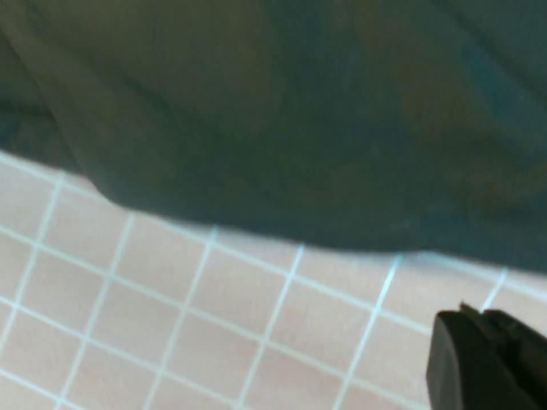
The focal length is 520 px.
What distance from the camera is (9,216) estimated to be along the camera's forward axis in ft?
0.979

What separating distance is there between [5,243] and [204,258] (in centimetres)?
11.9

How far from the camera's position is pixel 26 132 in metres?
0.297

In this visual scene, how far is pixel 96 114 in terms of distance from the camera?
28.7cm

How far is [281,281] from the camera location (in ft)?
0.886

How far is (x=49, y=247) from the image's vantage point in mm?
295

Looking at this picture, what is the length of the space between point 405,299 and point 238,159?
4.40 inches

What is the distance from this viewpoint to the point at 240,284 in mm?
274

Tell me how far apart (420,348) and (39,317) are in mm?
211

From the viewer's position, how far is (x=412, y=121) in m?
0.257

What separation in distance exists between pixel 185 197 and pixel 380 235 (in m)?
0.104

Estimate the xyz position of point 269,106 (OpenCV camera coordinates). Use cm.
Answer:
(-0.2, -5.1, 27.0)

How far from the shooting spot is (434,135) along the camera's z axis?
25.4 cm

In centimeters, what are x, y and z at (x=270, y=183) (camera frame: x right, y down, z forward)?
(-0.2, -1.1, 26.8)

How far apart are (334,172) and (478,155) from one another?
0.070m

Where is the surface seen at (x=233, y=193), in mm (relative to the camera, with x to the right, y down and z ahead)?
(-21, -6, 272)

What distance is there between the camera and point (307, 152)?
265 millimetres

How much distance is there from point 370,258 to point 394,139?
0.061 m
